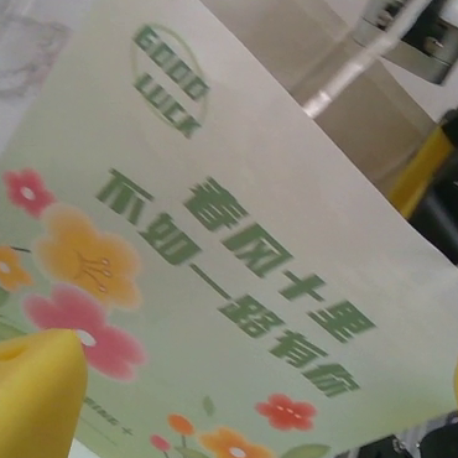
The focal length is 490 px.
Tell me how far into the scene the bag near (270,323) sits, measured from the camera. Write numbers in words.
Eight inches.
